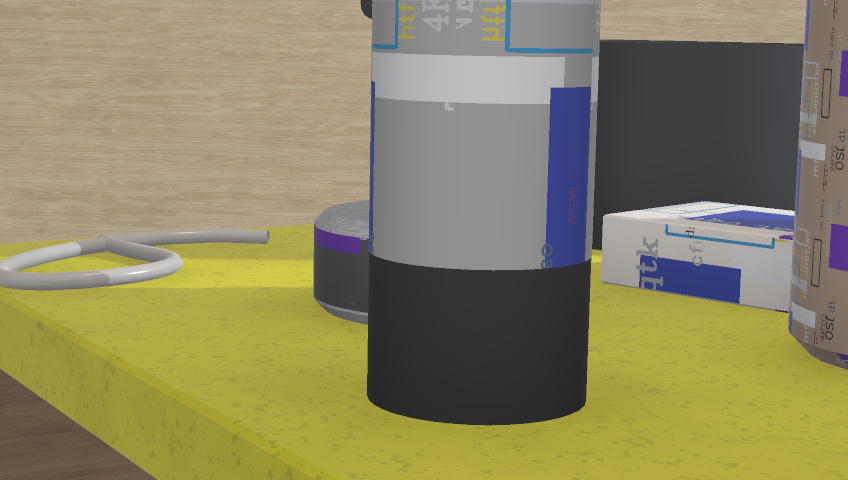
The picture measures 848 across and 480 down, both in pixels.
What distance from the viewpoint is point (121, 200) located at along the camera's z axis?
3802 millimetres

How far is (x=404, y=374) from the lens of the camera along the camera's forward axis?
37.9 centimetres

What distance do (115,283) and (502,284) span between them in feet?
0.765

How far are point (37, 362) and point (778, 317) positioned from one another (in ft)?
0.854

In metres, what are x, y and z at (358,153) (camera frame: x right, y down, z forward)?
(-0.168, -0.222, 3.775)

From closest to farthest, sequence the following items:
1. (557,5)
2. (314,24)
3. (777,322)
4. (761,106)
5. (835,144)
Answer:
(557,5) → (835,144) → (777,322) → (761,106) → (314,24)

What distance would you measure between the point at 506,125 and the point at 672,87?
303 millimetres

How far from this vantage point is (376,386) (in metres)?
0.390

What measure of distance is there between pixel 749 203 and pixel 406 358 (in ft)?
1.053

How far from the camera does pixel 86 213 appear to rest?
3.809 metres

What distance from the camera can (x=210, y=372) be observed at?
424 mm

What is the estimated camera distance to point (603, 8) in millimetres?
3712

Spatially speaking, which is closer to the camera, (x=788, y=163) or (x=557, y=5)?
(x=557, y=5)

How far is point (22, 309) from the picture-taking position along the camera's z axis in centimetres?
51.8

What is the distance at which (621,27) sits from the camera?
12.200ft

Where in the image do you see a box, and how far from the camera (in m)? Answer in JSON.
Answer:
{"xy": [703, 252], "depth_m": 0.553}

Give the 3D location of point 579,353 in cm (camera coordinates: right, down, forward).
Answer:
(4.1, 3.0, 38.7)

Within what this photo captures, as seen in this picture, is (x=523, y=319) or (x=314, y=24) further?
(x=314, y=24)
